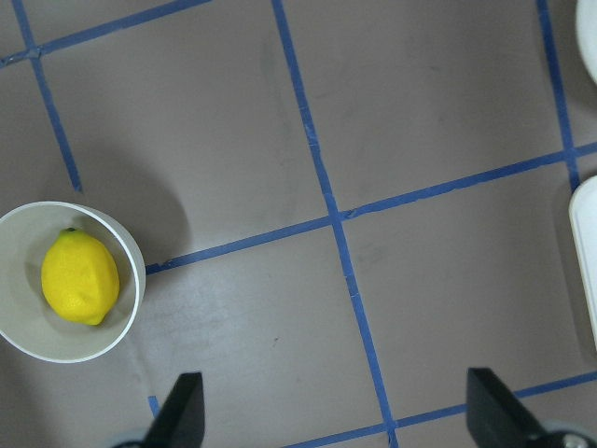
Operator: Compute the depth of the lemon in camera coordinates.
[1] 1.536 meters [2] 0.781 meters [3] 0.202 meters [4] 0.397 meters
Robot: 4
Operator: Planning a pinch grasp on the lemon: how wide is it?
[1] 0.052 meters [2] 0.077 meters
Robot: 2
